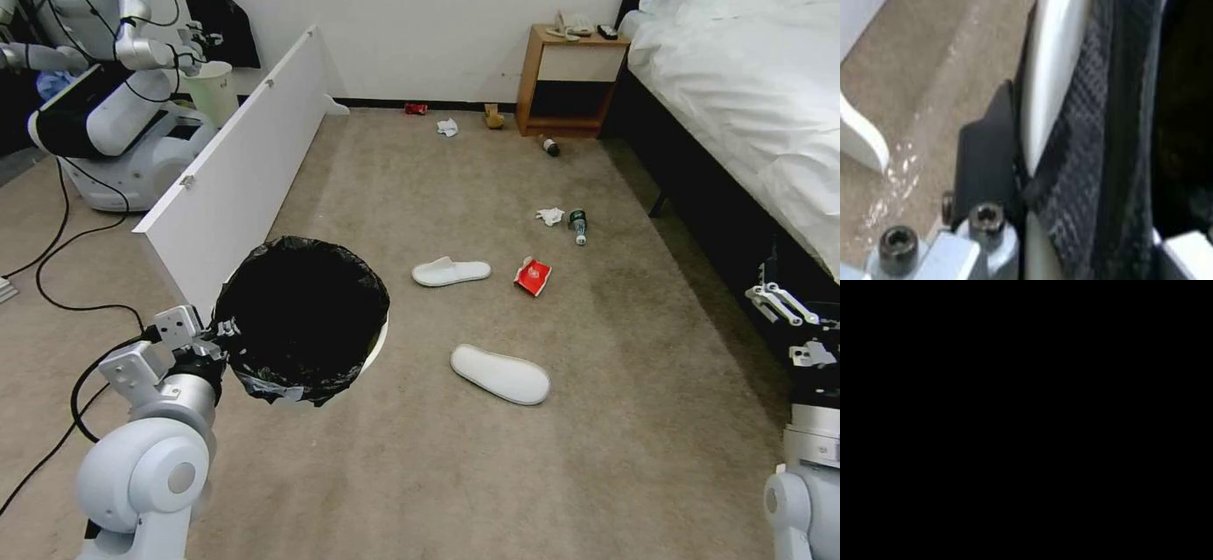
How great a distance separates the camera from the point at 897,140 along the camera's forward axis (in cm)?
67.8

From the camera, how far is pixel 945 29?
33.36 inches

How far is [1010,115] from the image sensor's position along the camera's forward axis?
125 millimetres

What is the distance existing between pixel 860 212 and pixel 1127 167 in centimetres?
56.2

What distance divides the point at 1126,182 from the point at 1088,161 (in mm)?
10

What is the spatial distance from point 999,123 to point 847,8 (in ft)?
1.974

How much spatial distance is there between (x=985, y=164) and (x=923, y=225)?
0.522 m

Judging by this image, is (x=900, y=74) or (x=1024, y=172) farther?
(x=900, y=74)

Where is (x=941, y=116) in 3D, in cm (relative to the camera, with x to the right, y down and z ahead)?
(-14.5, -3.0, 74.2)

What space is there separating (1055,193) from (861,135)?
0.546 metres

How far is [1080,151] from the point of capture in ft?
0.351

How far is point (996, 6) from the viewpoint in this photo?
941 millimetres

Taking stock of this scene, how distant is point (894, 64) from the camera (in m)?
0.753

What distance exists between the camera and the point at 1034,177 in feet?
0.358

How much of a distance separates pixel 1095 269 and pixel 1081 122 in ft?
0.086

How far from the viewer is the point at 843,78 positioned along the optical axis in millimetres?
690

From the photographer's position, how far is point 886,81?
72.6 cm

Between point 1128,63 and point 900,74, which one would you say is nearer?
point 1128,63

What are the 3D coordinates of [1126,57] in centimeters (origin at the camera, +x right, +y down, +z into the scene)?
(2.3, -1.4, 10.5)

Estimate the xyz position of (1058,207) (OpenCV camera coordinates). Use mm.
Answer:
(7, 12, 105)
